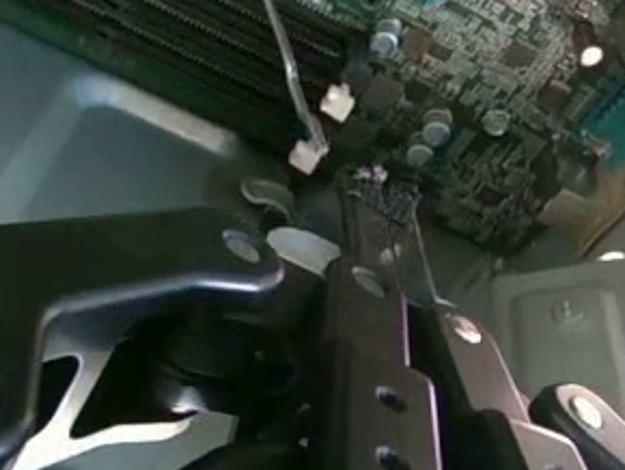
The spot at pixel (595, 298) vs the spot at pixel (46, 307), which is nearer the lens? Answer: The spot at pixel (46, 307)
The spot at pixel (524, 143) vs the spot at pixel (345, 447), which is nearer the lens? Answer: The spot at pixel (345, 447)
The spot at pixel (533, 386) vs the spot at pixel (136, 365), which is nearer the lens? Answer: The spot at pixel (136, 365)
How far from the camera would you say the spot at pixel (87, 302) is, in centimetres? Answer: ~9.1 centimetres
How far does the spot at pixel (524, 143) sit from the spot at pixel (136, 365), in centimetres? Answer: ~17.6 centimetres
What's the straight distance from the spot at pixel (533, 386) over to the spot at pixel (46, 307), in centimetres? Answer: ~13.6 centimetres
